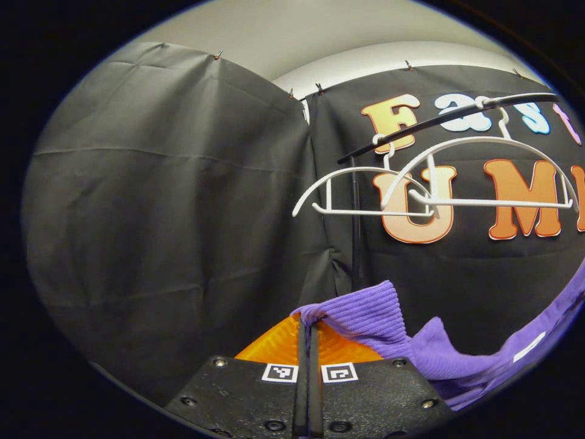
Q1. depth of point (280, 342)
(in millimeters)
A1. Approximately 89 mm.

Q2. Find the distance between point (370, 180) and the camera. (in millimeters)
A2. Approximately 723 mm.

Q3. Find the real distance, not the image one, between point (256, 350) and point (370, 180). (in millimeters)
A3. Approximately 768 mm.

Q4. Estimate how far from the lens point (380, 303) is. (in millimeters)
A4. Approximately 97 mm.

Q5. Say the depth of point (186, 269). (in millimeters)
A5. Approximately 422 mm.

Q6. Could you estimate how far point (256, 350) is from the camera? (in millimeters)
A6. Approximately 80 mm.

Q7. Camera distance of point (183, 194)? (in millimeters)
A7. Approximately 443 mm.

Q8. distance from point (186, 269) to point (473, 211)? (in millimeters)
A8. Approximately 837 mm.

